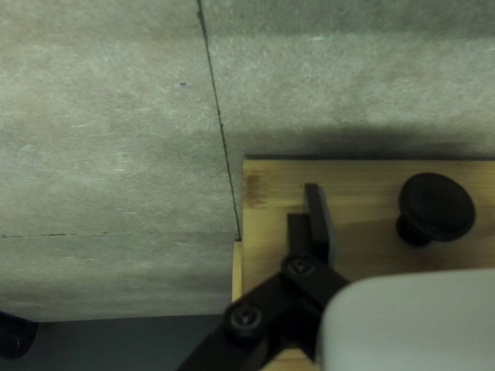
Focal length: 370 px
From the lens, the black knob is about 15.5 cm away.
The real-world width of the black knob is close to 3.2 cm.
